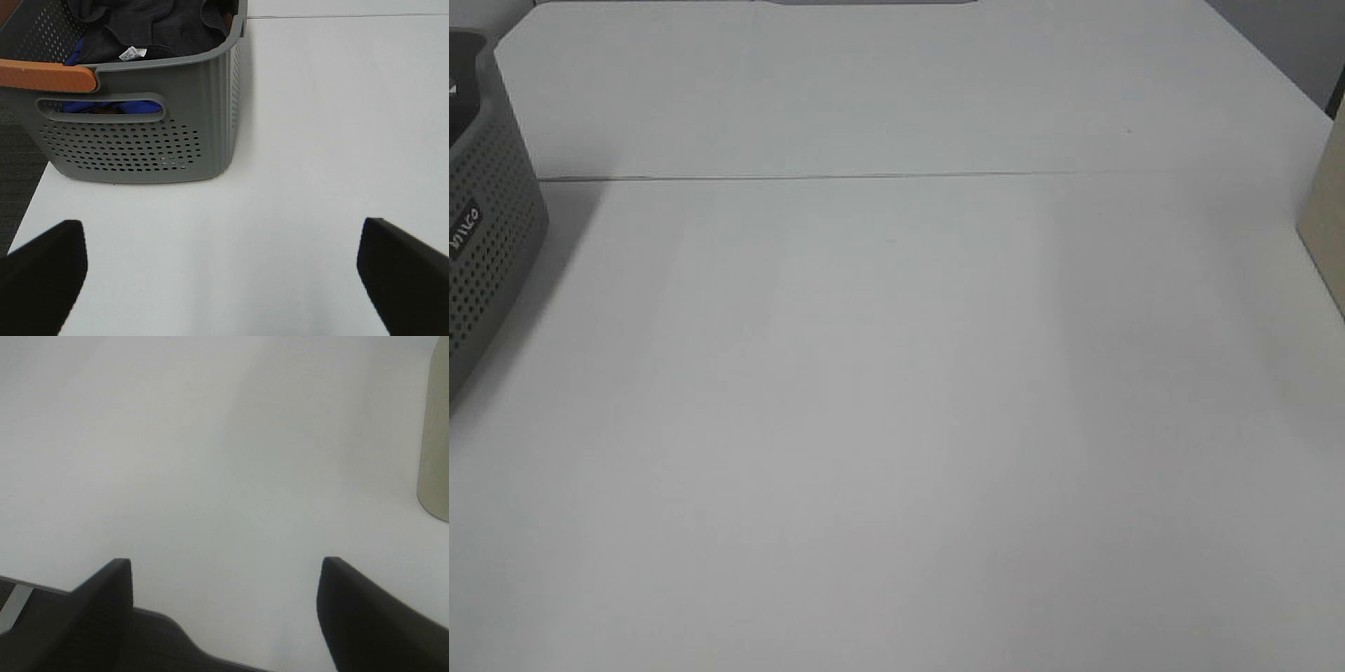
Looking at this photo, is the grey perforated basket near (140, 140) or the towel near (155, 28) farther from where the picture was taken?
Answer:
The towel.
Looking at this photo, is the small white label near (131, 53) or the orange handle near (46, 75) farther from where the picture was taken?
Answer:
The small white label.
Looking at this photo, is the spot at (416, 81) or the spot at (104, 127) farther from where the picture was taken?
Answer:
The spot at (416, 81).
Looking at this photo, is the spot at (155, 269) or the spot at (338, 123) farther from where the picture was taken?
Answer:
The spot at (338, 123).
